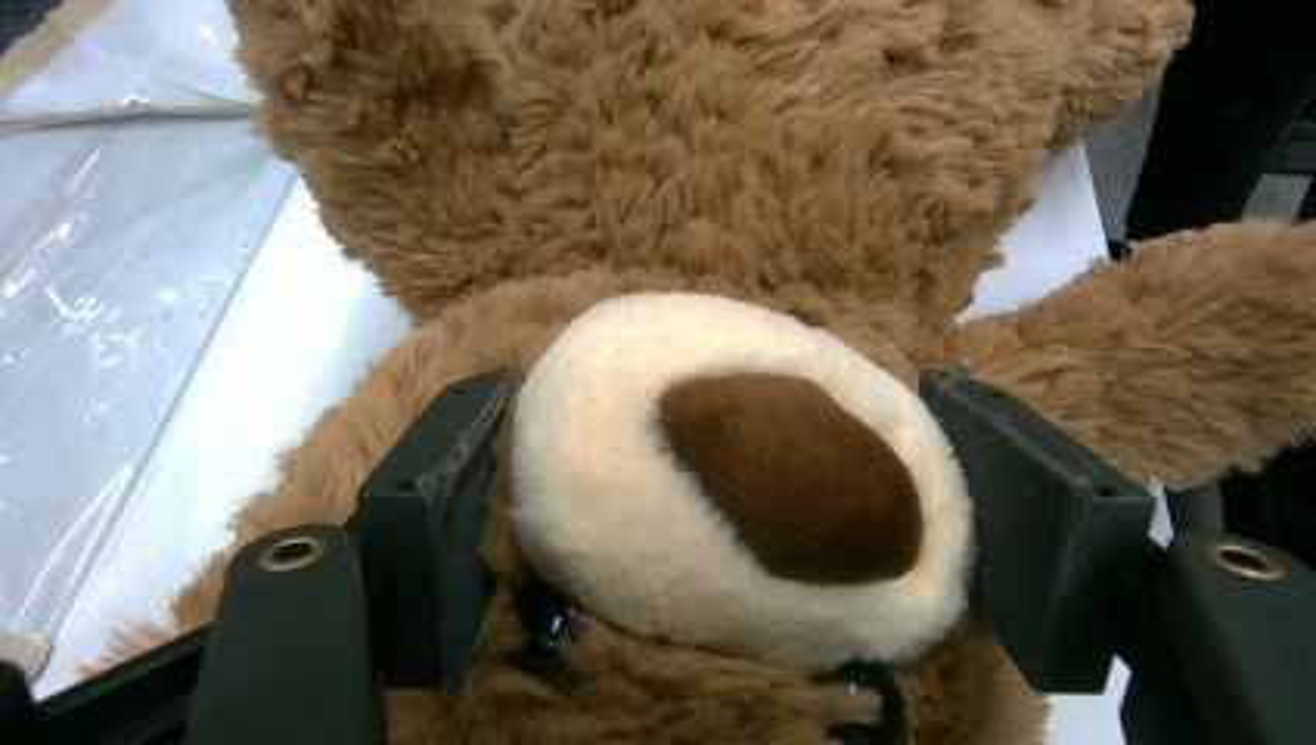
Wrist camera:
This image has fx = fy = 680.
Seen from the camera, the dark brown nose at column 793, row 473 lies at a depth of 78 millimetres.
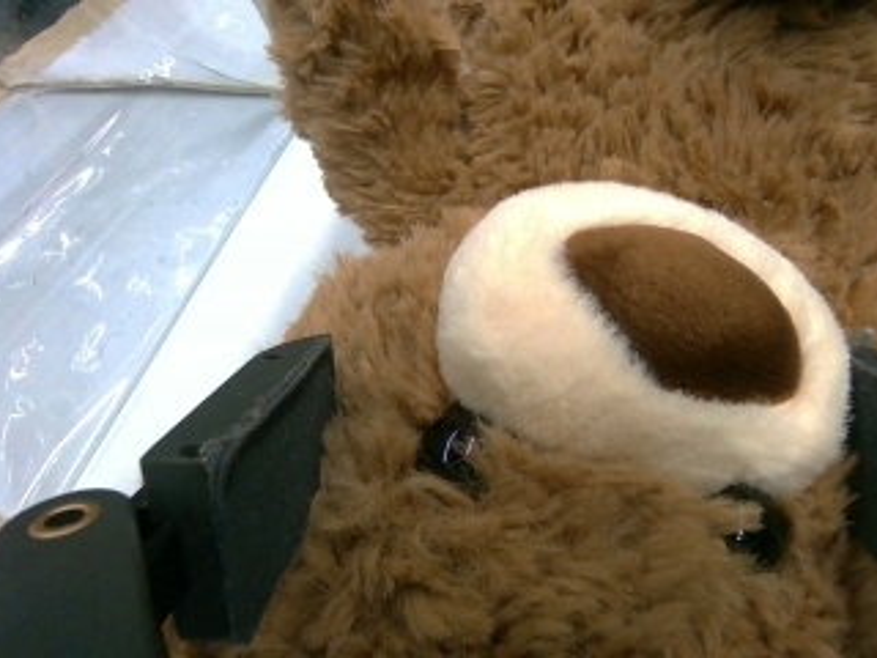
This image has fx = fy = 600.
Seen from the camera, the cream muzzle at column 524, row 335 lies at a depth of 82 millimetres.
